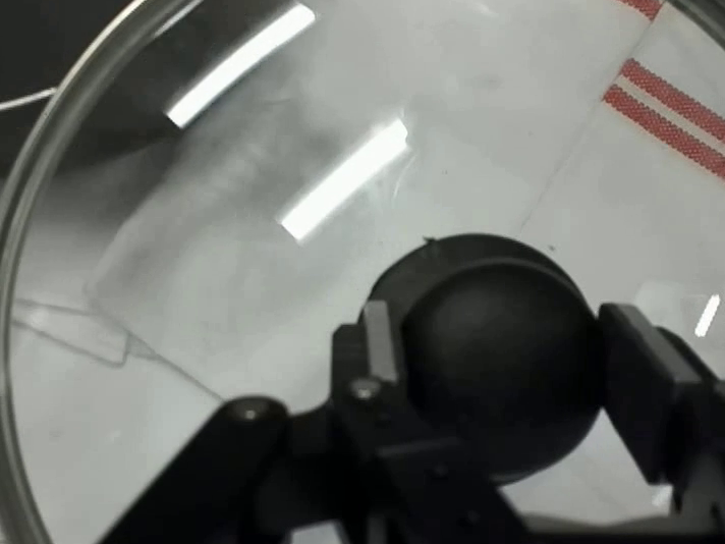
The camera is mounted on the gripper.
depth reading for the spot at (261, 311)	326mm.
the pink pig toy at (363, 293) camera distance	Not in this picture.
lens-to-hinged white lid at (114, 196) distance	Not found.
